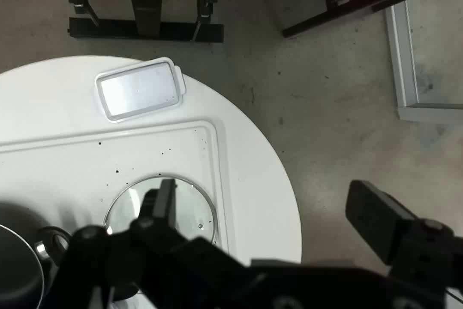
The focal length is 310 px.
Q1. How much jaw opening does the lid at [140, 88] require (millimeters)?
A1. 97 millimeters

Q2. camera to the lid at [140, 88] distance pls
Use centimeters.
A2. 62.8 centimeters

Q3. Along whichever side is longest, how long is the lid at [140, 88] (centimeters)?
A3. 17.0 centimeters

